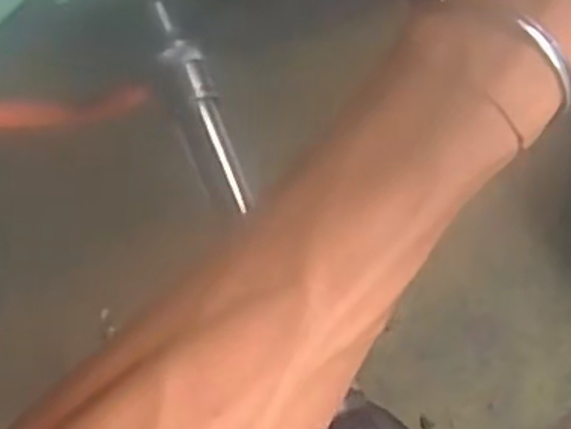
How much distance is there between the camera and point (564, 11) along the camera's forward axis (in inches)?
10.95

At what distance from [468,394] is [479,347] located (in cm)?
2.9

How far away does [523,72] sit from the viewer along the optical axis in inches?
10.45

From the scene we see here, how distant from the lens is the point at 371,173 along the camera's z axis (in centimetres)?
26.0

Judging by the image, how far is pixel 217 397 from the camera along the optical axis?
0.803ft

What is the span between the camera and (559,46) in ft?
0.900

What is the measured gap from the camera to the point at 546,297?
524 mm

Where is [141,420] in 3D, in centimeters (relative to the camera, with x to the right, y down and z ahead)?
(-3.4, 5.2, 24.1)

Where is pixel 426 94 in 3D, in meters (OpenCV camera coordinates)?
(0.042, -0.035, 0.265)

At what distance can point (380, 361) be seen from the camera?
0.549 metres

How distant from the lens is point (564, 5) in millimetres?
278

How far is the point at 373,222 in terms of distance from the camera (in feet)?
0.835

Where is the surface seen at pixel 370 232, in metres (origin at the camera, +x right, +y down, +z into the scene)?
(0.024, 0.005, 0.254)
